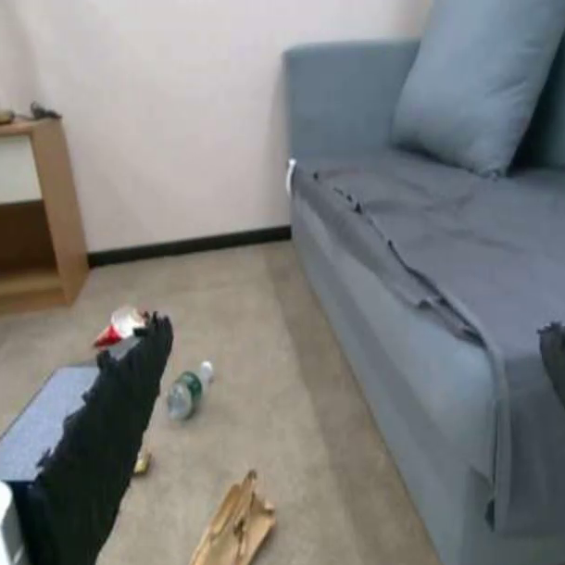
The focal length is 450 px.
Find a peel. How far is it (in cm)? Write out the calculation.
Pixel: (226, 547)
Edge pixels: (204, 534), (256, 557)
Size in the image = √((256 - 204)² + (557 - 534)²) = 57 px
Actual size ≈ 8.4 cm
Distance from the camera = focal length · actual size / size in the image = 450 · 8.4 / 57 = 66.3 cm
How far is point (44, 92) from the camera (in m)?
1.61
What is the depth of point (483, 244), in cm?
77.8
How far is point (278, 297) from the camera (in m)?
1.49
